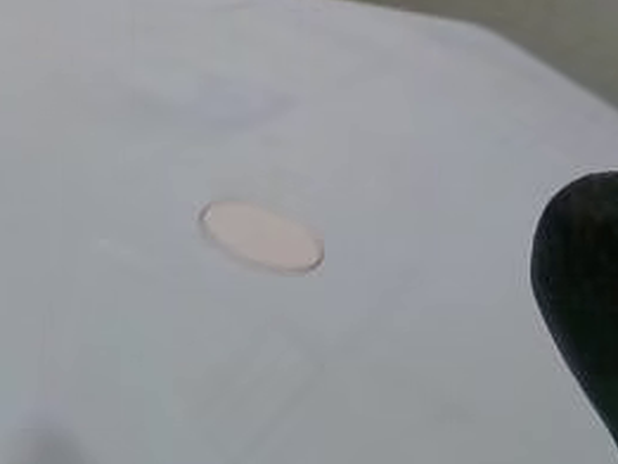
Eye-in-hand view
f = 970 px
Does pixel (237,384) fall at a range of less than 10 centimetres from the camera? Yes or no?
No.

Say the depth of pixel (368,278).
Around 37.9 centimetres.

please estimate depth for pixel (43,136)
Looks like 38.9 centimetres.

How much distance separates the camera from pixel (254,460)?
The camera is 26.7 centimetres from pixel (254,460).

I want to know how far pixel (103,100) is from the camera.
Its depth is about 44.2 centimetres.

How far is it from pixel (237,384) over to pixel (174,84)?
The distance is about 23.9 centimetres.

